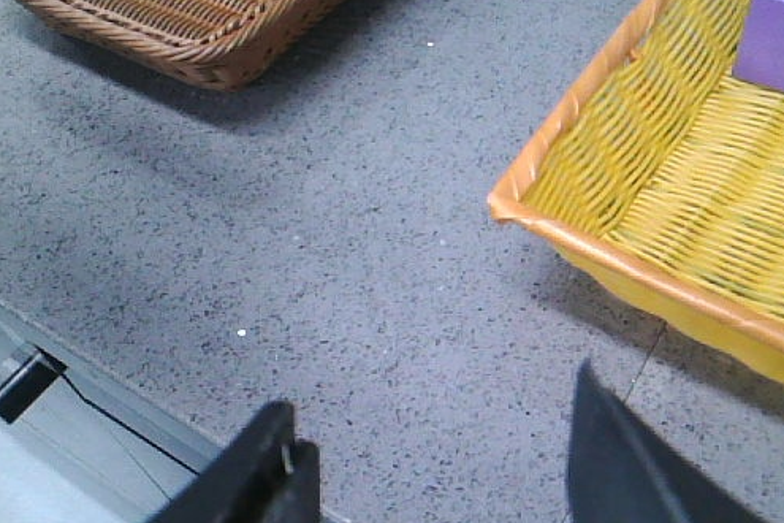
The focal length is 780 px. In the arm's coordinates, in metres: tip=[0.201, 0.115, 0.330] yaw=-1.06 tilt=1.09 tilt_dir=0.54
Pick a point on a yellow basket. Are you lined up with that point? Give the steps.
Yellow basket: pixel (756, 216)
Where the gripper would land if lowered vertically: below the image
Offset right in the image ≈ 0.154 m
Offset up in the image ≈ 0.220 m
Image right, in the arm's axes = (cos(yaw), sin(yaw)) = (cos(-1.06), sin(-1.06)) = (0.489, -0.872)
Image up, in the arm's axes = (-sin(yaw), cos(yaw)) = (0.872, 0.489)
Move = offset right · image right + offset up · image up = 0.154 · (0.489, -0.872) + 0.220 · (0.872, 0.489) = (0.267, -0.027) m
Target = tip + move = (0.201, 0.115) + (0.267, -0.027) = (0.468, 0.088) m
Distance to move = √(0.267² + (-0.027)²) = 0.268 m
Lined up (within 0.02 m)? 0.268 ≥ 0.02, so no
